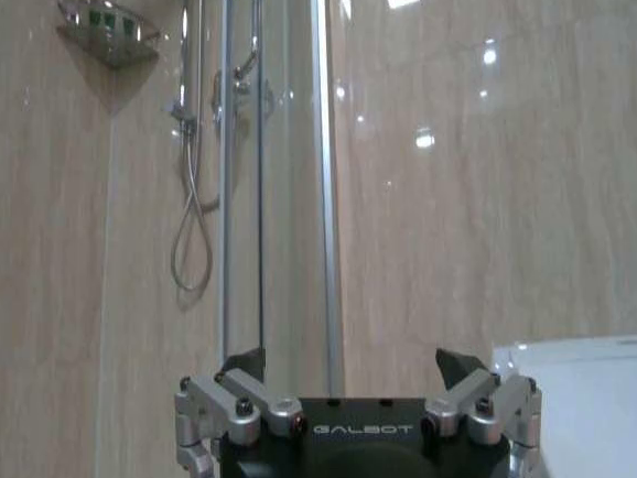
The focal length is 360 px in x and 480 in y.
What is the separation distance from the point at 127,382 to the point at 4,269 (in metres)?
0.421

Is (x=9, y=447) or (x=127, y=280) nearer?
(x=9, y=447)

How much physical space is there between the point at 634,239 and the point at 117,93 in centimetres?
164.4

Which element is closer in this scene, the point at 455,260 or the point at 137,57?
the point at 455,260

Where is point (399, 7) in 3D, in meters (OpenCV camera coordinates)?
(0.245, -0.524, 1.066)

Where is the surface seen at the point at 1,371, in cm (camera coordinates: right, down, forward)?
(-85.4, 26.9, 99.9)

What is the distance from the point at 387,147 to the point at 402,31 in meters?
0.265

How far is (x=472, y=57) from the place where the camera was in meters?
0.979

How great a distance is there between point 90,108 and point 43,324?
1.882ft

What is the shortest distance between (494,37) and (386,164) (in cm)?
38.7

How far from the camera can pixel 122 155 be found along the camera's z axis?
4.443 ft

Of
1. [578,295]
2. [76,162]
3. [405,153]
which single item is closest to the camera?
[578,295]

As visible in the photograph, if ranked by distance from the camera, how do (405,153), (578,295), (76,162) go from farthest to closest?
(76,162) → (405,153) → (578,295)

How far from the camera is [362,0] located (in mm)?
1107

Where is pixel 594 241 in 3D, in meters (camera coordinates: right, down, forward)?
(0.671, 0.005, 0.836)

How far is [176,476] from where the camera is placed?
1.100 meters

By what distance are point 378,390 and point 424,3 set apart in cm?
84.6

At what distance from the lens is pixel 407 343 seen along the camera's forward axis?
0.969 meters

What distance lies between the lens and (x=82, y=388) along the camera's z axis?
1178mm

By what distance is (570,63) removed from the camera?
2.905 feet

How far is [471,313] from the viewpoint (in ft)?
3.022

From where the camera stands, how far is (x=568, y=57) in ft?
2.915
